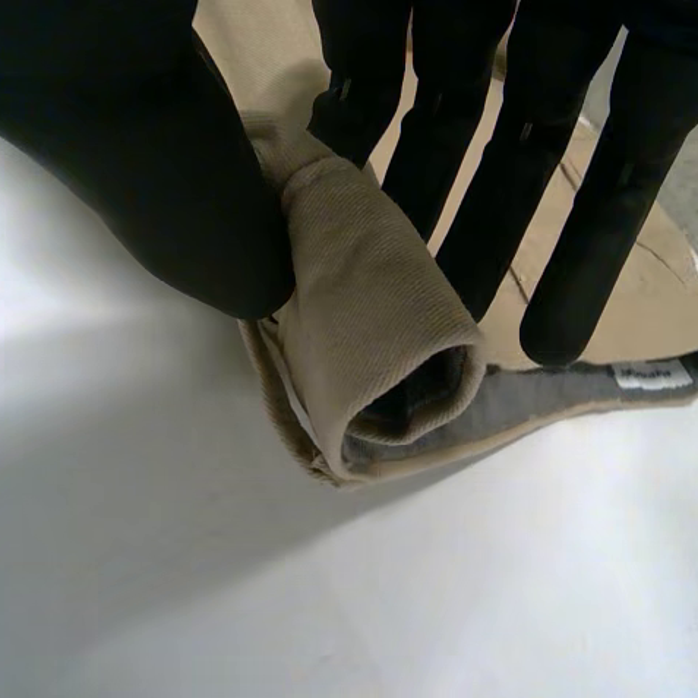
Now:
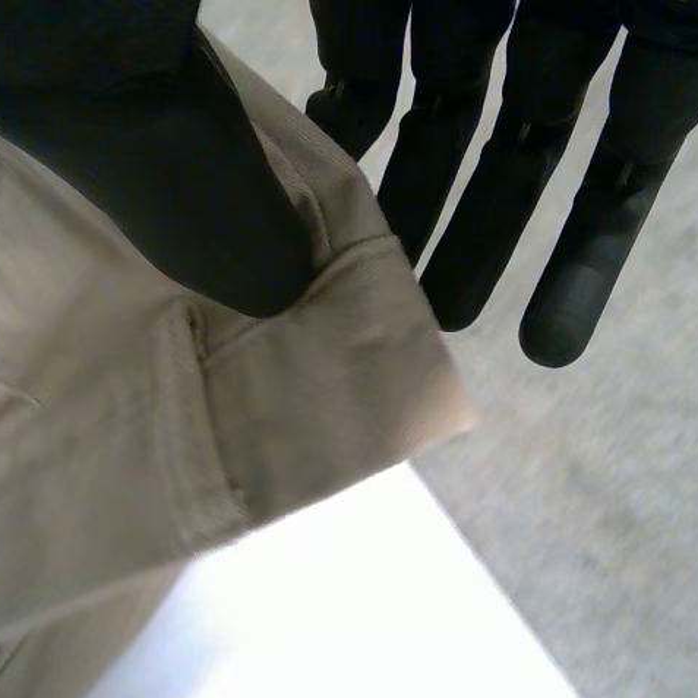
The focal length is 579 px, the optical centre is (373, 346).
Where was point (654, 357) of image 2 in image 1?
out of view
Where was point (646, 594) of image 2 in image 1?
out of view
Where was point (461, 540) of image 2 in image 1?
out of view
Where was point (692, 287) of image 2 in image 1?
out of view
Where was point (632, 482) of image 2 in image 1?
out of view
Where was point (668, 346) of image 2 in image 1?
out of view
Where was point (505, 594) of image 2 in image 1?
out of view
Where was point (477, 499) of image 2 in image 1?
out of view
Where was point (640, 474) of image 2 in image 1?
out of view
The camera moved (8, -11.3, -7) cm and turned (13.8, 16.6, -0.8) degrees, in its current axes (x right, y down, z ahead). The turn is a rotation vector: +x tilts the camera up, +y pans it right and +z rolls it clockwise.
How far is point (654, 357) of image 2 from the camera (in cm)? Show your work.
Same point in image 1: out of view, so can't triangulate
Depth ~ 60.1 cm
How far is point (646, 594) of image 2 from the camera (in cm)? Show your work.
Same point in image 1: out of view, so can't triangulate
Depth ~ 61.0 cm
